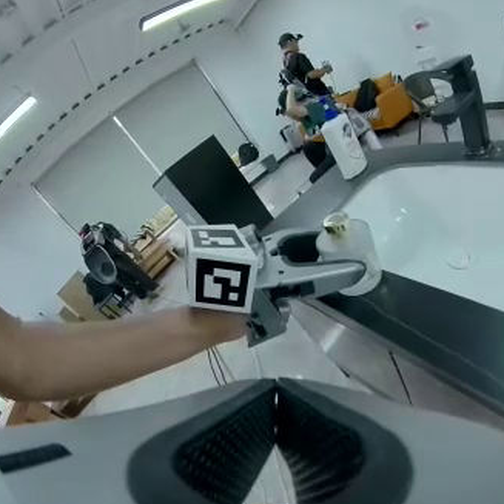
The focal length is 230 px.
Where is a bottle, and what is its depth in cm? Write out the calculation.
Position in the image: (346, 239)
Edges: (327, 260), (374, 244)
Apparent size = √((374 - 327)² + (260 - 244)²) = 50 px
Real size ≈ 5.7 cm
Depth = focal length · real size / apparent size = 230 · 5.7 / 50 = 26.2 cm
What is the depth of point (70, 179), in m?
2.823
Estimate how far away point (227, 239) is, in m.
0.242
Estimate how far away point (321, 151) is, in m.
2.095
